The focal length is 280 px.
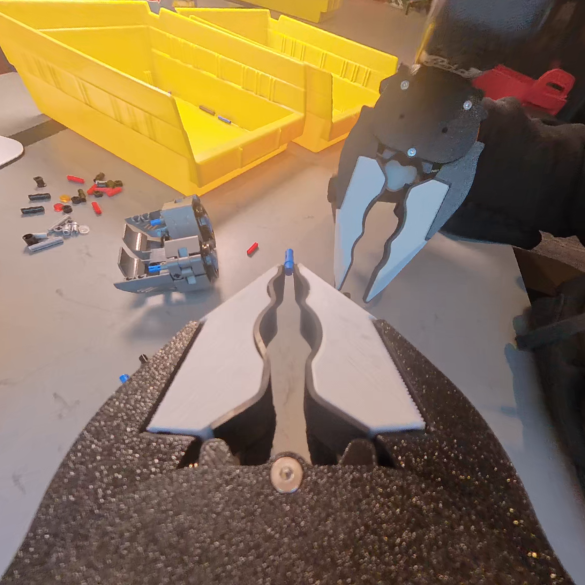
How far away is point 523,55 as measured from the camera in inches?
38.66

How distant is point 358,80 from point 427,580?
635 mm

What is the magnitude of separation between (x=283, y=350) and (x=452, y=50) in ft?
0.65

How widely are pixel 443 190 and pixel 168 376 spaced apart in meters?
0.21

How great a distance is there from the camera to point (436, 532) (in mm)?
44

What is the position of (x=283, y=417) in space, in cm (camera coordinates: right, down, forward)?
(-0.6, 8.3, 18.5)

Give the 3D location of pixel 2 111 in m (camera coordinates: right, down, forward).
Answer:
(-0.364, -0.226, 0.360)

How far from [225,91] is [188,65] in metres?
0.07

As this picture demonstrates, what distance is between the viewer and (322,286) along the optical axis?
11.5 cm

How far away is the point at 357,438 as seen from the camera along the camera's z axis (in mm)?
65

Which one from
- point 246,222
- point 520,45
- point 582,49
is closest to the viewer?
point 520,45

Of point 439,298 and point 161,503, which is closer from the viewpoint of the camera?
point 161,503

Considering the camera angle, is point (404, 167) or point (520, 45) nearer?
point (520, 45)

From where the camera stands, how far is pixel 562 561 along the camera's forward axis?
158mm

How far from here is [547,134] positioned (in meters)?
0.28

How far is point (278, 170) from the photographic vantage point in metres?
0.38

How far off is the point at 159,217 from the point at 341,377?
236 millimetres

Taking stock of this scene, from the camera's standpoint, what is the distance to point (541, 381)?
0.752 ft

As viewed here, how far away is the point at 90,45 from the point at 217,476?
1.823ft

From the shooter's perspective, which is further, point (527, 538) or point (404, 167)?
point (404, 167)

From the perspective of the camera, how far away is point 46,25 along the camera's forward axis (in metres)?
0.34

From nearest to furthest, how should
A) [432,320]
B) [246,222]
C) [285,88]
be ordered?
[432,320] → [246,222] → [285,88]

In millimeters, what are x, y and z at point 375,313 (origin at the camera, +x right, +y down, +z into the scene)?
(75, 19, 254)
